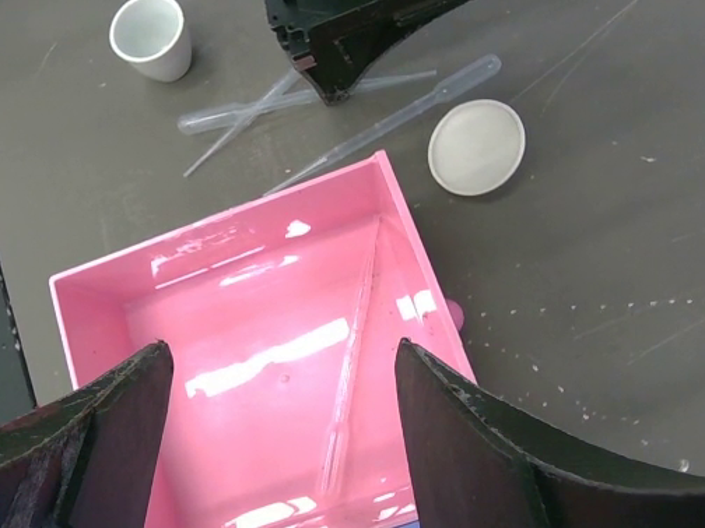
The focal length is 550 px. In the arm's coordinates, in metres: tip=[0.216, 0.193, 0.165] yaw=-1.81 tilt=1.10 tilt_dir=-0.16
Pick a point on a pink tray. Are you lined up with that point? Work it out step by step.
Pink tray: pixel (283, 301)
Spot straight below the gripper: (327, 383)
Gap right in the picture ≈ -0.024 m
Gap up in the picture ≈ 0.045 m
Picture right, in the arm's axes = (cos(yaw), sin(yaw)) = (cos(-1.81), sin(-1.81)) = (-0.237, -0.972)
Picture up, in the arm's axes = (-sin(yaw), cos(yaw)) = (0.972, -0.237)
Move = gap right × picture right + gap up × picture up = -0.024 × (-0.237, -0.972) + 0.045 × (0.972, -0.237) = (0.049, 0.013) m
Goal = tip + move = (0.216, 0.193) + (0.049, 0.013) = (0.265, 0.206) m
Length of the move = √(0.049² + 0.013²) = 0.051 m
Lined up (within 0.02 m)? 0.051 ≥ 0.02, so no
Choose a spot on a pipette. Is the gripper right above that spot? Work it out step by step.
Pipette: pixel (472, 76)
Spot straight below the gripper: (327, 383)
Gap right in the picture ≈ 0.087 m
Gap up in the picture ≈ 0.177 m
Picture right, in the arm's axes = (cos(yaw), sin(yaw)) = (cos(-1.81), sin(-1.81)) = (-0.237, -0.972)
Picture up, in the arm's axes = (-sin(yaw), cos(yaw)) = (0.972, -0.237)
Move = gap right × picture right + gap up × picture up = 0.087 × (-0.237, -0.972) + 0.177 × (0.972, -0.237) = (0.151, -0.127) m
Goal = tip + move = (0.216, 0.193) + (0.151, -0.127) = (0.367, 0.066) m
Length of the move = √(0.151² + (-0.127)²) = 0.197 m
Lined up (within 0.02 m)? 0.197 ≥ 0.02, so no
